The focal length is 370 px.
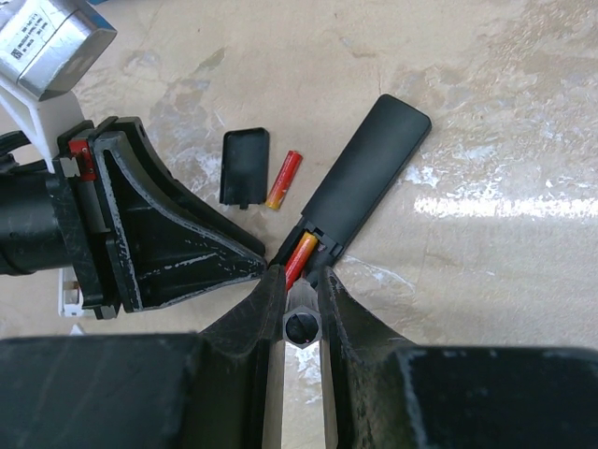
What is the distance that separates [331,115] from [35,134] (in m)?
0.172

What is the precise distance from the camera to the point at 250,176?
27.5cm

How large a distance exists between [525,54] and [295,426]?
272mm

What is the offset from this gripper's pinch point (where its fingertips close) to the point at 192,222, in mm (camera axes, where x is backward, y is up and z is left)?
(-58, 22, 63)

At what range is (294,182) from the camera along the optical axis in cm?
26.4

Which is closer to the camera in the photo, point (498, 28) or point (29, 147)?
point (498, 28)

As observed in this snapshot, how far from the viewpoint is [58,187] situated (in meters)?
0.169

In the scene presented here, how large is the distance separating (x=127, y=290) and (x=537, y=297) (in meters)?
0.225

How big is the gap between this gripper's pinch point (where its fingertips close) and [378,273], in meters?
0.097

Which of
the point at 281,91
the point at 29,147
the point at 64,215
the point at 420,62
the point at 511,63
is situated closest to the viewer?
the point at 64,215

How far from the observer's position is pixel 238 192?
278 millimetres

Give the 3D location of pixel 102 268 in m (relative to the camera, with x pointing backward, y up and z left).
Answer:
(-0.196, -0.021, 0.109)

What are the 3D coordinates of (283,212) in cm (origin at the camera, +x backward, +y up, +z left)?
(-26.5, 1.3, 1.6)

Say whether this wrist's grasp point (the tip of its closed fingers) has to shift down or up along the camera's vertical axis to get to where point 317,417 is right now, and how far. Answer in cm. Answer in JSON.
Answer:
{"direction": "down", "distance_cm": 10.6}

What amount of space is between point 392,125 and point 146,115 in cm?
22.9

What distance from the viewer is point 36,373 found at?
3.2 cm

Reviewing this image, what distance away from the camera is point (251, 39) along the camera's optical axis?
29.2cm

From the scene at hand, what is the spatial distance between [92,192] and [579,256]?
9.93 inches

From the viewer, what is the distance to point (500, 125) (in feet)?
0.697

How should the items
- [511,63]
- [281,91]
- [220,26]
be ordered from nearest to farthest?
[511,63], [281,91], [220,26]

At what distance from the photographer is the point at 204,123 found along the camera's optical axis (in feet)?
0.996

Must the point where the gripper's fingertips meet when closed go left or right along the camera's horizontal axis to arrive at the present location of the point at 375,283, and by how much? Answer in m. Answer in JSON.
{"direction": "right", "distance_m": 0.045}

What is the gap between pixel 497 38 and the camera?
0.713 feet

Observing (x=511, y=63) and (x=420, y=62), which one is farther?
(x=420, y=62)

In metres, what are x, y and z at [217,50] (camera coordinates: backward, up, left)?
(-0.305, 0.150, 0.075)

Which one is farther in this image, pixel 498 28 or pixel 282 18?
pixel 282 18

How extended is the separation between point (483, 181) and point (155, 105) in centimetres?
27.9
